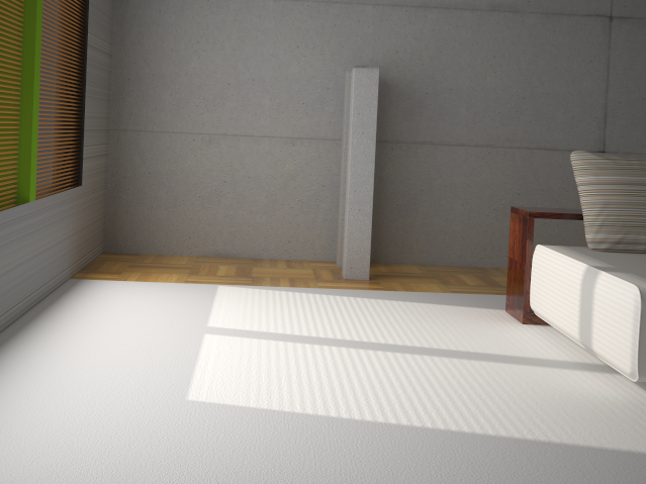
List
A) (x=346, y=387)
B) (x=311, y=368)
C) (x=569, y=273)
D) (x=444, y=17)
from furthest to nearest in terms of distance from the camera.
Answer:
(x=444, y=17), (x=569, y=273), (x=311, y=368), (x=346, y=387)

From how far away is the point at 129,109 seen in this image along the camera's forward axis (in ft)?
25.5

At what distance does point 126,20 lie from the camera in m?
7.67

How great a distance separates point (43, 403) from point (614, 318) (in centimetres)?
264

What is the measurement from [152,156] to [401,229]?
91.4 inches

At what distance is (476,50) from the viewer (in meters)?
7.91

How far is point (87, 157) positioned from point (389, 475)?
4521 millimetres

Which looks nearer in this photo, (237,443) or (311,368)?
(237,443)

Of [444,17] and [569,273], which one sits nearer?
[569,273]

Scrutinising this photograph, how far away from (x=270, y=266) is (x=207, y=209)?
82cm

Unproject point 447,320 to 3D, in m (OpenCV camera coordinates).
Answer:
(0.79, 0.49, 5.75)

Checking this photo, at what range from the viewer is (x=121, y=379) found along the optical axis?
4.11m

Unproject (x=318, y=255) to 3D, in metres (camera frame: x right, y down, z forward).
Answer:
(-0.04, 0.11, 8.05)

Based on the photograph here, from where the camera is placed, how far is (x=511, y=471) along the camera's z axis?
10.7 feet

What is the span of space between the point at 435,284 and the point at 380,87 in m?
1.91

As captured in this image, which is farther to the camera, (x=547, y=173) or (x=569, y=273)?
(x=547, y=173)

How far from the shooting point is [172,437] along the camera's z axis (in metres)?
3.41

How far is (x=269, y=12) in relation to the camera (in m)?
7.74

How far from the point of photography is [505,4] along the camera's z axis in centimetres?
787

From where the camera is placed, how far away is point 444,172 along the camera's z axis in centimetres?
803

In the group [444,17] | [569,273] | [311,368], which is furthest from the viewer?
[444,17]

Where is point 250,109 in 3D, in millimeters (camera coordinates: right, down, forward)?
(-645, -1173, 7840)

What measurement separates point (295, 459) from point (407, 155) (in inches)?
199
